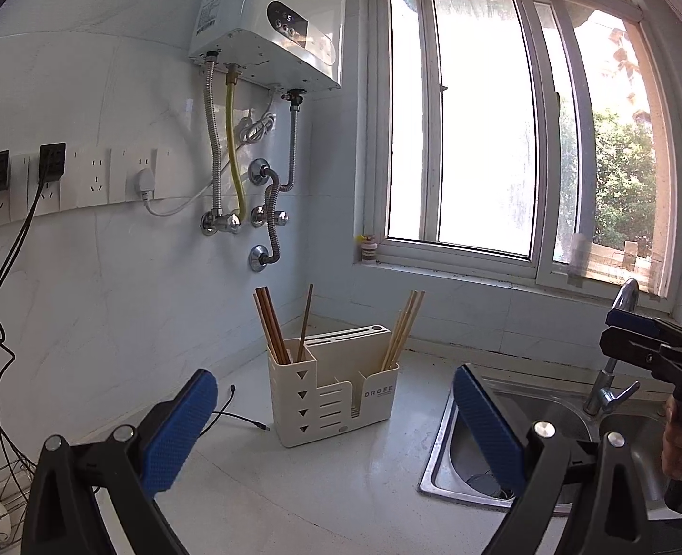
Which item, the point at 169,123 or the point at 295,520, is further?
the point at 169,123

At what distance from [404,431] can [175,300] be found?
0.50m

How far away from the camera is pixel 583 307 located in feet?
1.85

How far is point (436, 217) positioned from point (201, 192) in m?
0.63

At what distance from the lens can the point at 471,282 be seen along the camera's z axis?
2.329ft

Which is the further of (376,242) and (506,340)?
(376,242)

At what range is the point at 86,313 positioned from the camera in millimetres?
329

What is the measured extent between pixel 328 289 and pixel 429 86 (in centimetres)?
72.5

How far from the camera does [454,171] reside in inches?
30.64

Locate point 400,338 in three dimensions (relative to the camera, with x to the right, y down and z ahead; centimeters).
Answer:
(10.9, 11.2, 52.4)

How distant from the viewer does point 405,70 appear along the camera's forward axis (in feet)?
2.44

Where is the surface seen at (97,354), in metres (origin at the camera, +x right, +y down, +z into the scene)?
(-0.403, 0.121, 0.349)

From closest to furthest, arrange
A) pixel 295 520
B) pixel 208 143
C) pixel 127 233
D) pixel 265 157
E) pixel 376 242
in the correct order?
pixel 295 520 → pixel 127 233 → pixel 208 143 → pixel 265 157 → pixel 376 242

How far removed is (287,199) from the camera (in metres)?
0.77

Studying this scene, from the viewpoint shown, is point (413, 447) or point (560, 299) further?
point (560, 299)

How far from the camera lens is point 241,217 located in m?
0.61

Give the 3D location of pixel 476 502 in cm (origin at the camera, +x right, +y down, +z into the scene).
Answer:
(20.2, 32.6, 30.0)

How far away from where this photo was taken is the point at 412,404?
56.5 centimetres

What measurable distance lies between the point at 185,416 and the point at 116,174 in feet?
1.47

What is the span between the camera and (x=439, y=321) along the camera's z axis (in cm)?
77.7

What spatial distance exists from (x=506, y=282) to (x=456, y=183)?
12.58 inches

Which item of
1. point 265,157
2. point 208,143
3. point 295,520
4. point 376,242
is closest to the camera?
point 295,520

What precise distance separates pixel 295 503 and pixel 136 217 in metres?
0.51
